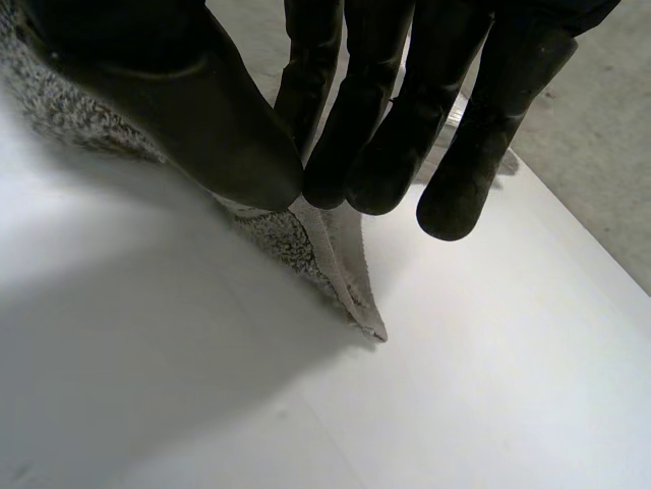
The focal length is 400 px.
Estimate depth: point (607, 97). Give it in centimeters. 49.3 cm
How far from the camera would you say point (588, 151) is? Give it in centimeters. 51.9 cm
Camera distance of point (514, 187)? Give it in centimeters. 47.1 cm
Point (623, 241): less than 70 cm from camera? yes
Can you tell if point (536, 149) is more than 26 cm away from the camera? yes
Give me the depth of point (586, 116). Give it in centimeters. 51.1 cm
In this picture, how far from the camera is point (650, 126)? Give it in centimeters. 47.7 cm
Calculate the distance from point (586, 116) to point (650, 126). Give it in centimeters. 6.8 cm
